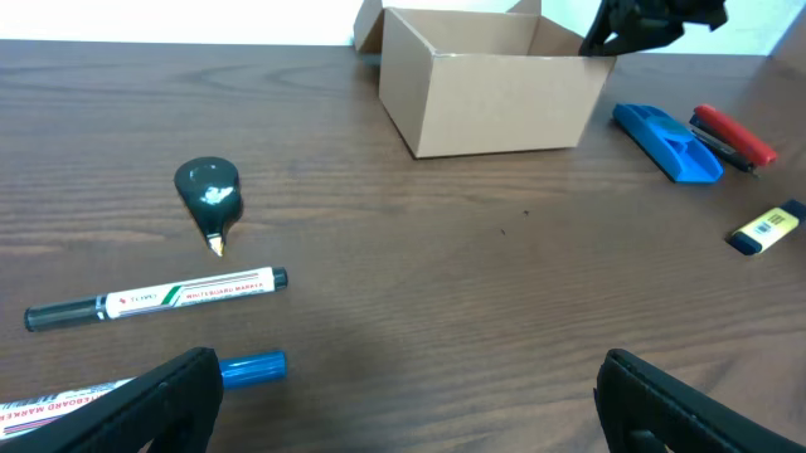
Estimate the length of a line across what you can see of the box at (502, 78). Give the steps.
True span ≈ 22.6 cm
Edge pixels: (380, 78), (606, 78)
Apparent span = 606 - 380 = 226 px
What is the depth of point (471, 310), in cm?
28.1
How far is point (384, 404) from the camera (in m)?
0.227
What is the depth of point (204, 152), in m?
0.362
